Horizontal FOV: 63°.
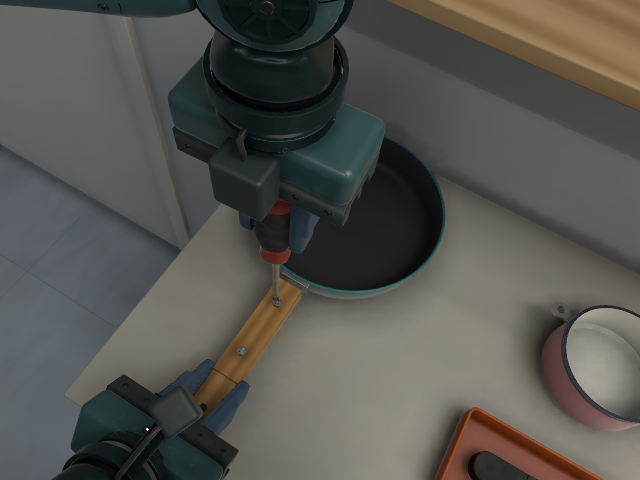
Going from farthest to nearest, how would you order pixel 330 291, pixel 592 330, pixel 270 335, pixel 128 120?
pixel 128 120
pixel 592 330
pixel 330 291
pixel 270 335

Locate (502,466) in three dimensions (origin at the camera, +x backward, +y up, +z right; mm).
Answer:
(-488, -210, 169)

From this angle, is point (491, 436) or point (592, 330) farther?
point (592, 330)

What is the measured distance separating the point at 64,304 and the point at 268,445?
1.097 m

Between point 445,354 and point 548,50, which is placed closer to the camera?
point 548,50

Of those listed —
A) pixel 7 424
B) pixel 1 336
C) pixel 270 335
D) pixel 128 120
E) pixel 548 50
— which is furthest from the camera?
pixel 1 336

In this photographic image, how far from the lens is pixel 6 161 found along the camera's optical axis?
5.258ft

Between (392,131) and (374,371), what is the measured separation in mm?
309

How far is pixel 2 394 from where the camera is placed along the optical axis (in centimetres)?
128.0

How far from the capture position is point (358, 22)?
0.576 m

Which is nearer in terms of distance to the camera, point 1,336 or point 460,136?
point 460,136

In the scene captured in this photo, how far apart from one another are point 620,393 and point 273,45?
53.4cm

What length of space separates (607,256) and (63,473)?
24.43 inches

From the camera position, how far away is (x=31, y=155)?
1546 mm

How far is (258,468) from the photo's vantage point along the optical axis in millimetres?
493

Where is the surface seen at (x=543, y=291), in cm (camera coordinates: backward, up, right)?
(-60.6, -5.9, 25.7)

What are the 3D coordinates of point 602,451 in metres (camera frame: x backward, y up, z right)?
(-0.524, -0.211, 0.281)

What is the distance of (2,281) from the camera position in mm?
1418

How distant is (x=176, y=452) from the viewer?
1.222 ft

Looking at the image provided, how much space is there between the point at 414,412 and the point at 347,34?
16.38 inches

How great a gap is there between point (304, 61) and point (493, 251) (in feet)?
1.540

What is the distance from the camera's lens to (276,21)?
0.191 m

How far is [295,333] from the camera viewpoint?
1.833 ft
